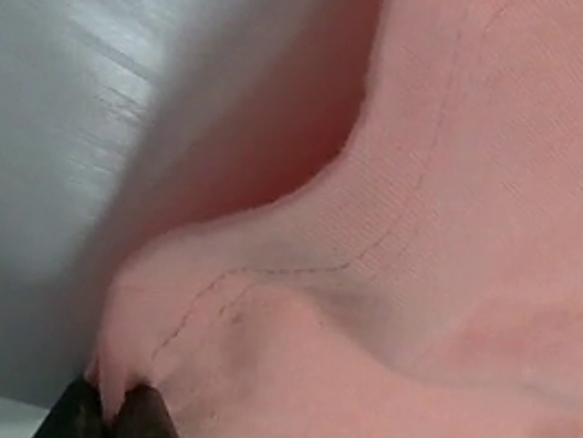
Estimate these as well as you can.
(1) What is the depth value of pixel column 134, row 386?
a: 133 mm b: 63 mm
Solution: a
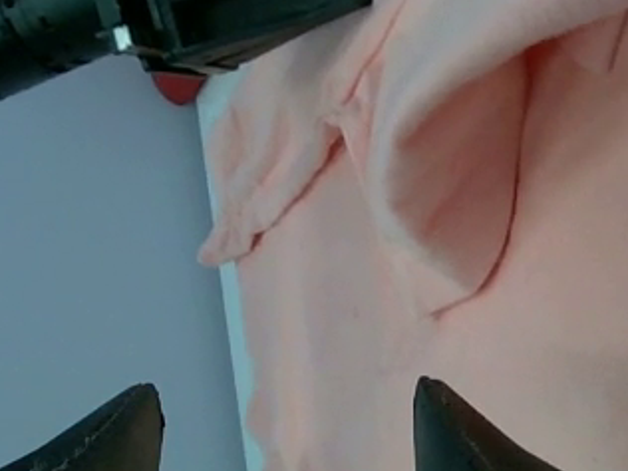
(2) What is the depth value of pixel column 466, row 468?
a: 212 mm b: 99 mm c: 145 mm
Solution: b
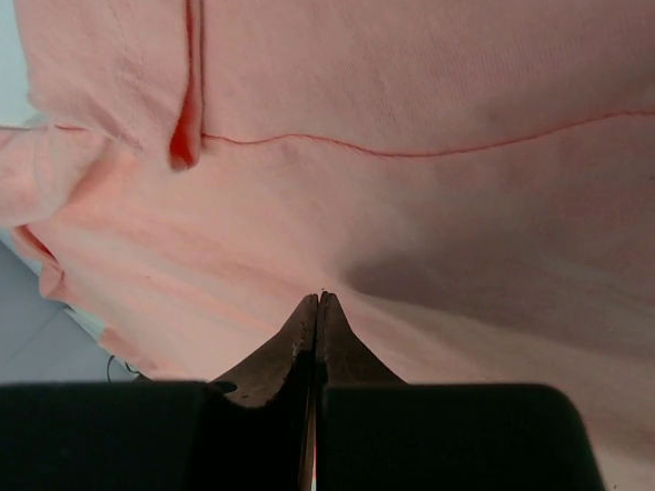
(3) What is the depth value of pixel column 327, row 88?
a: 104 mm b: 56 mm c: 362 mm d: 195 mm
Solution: a
